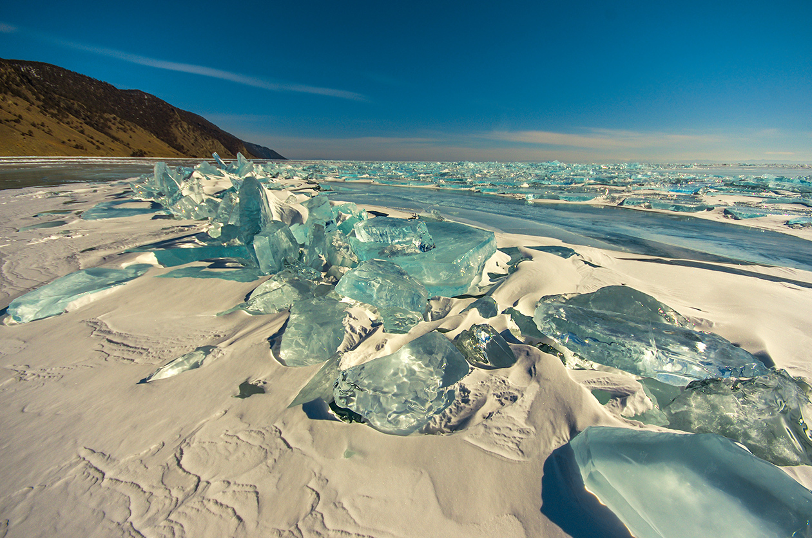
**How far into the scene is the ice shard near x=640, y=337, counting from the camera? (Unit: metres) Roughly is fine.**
1.5 metres.

